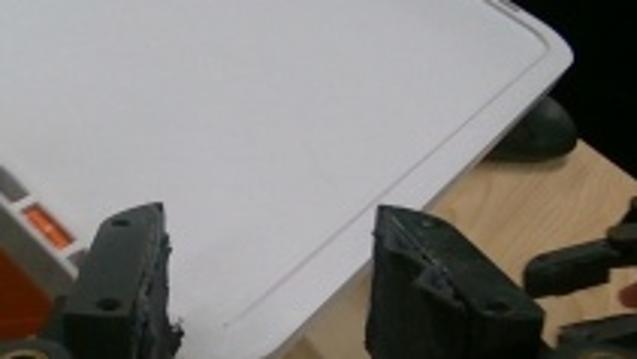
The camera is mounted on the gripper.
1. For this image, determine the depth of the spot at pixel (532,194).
Around 53.8 cm.
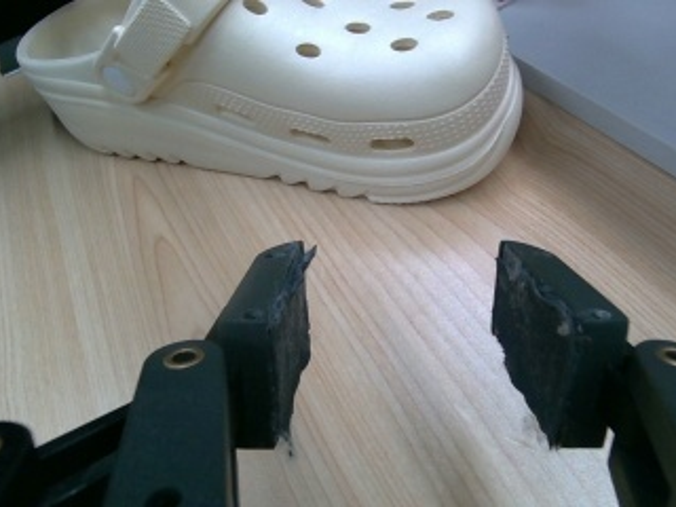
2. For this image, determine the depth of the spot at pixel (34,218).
Around 25.4 cm.
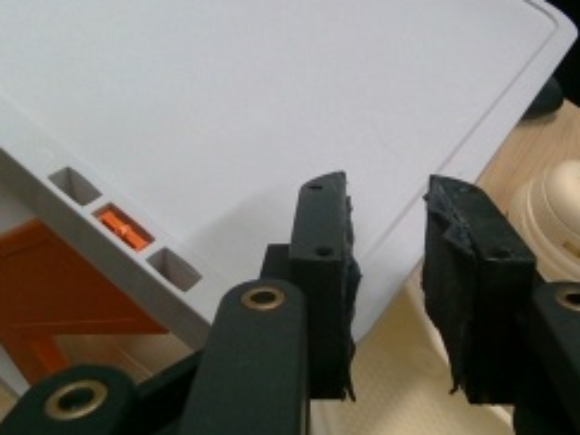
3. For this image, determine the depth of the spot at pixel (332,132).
Around 13.8 cm.
